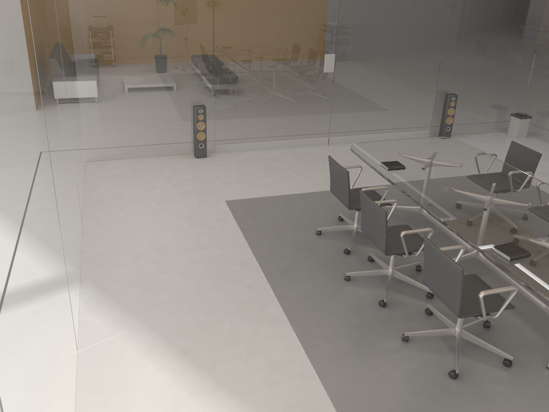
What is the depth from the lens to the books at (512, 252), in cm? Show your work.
Edges: (493, 246), (530, 256)
Actual span across the view ≈ 26.1 cm
Span in pixels = √((530 - 493)² + (256 - 246)²) = 38 px
Focal length ≈ 530 px
Depth = focal length · actual span / span in pixels = 530 · 26.1 / 38 = 364.0 cm
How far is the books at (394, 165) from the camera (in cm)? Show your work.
Edges: (382, 166), (404, 165)
Actual span across the view ≈ 21.0 cm
Span in pixels = √((404 - 382)² + (166 - 165)²) = 22 px
Depth = focal length · actual span / span in pixels = 530 · 21.0 / 22 = 505.9 cm
